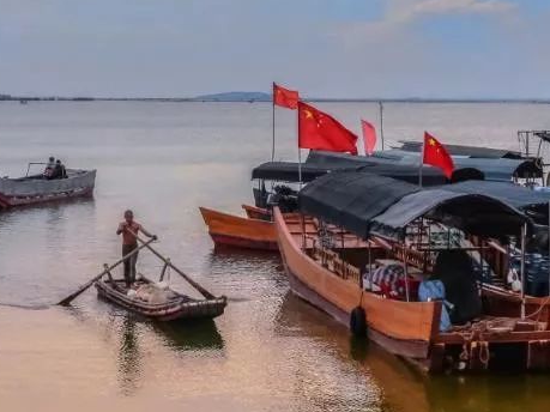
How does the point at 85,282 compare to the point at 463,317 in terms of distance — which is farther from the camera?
the point at 85,282

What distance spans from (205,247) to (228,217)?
5.41 ft

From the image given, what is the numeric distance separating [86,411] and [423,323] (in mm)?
5079

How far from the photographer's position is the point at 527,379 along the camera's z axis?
50.9 ft

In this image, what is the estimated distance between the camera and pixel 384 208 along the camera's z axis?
56.4 feet

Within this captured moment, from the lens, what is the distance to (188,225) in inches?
1410

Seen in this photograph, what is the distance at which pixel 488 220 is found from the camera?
17.0 meters

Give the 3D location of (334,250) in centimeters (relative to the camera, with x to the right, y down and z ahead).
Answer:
(127, 95, 2157)

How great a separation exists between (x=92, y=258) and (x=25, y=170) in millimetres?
38022

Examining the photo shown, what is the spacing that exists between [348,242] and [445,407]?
8370mm

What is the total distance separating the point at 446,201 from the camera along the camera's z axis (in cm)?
1591

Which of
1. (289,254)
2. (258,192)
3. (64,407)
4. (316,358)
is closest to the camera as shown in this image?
(64,407)

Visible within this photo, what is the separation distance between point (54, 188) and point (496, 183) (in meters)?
26.2

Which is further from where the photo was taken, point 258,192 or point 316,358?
point 258,192

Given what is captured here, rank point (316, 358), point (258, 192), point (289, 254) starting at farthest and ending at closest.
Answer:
point (258, 192), point (289, 254), point (316, 358)

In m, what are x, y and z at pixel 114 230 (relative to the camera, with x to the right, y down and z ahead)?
(-5.38, 0.82, 34.24)

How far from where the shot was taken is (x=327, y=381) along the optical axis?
15946 mm

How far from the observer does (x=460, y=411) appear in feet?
47.2

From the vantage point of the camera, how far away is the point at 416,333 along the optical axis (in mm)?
15648

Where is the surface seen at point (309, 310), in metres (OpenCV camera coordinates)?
(0.71, 2.14, 20.99)

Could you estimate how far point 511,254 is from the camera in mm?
19086

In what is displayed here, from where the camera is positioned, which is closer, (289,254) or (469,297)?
(469,297)

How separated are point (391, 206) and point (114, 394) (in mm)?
5469
